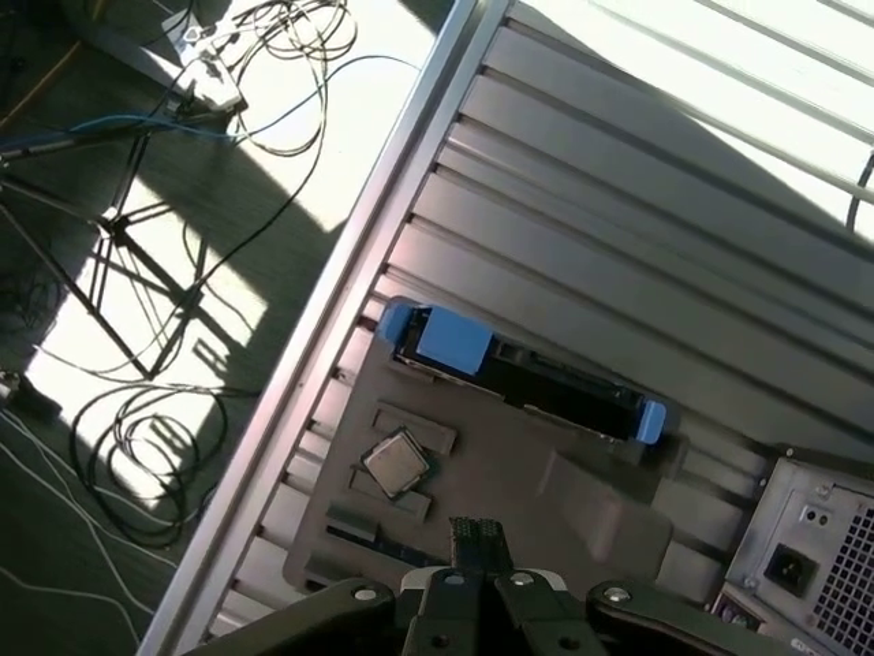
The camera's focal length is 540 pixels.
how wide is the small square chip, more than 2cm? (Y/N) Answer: Y
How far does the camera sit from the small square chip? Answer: 35.2cm
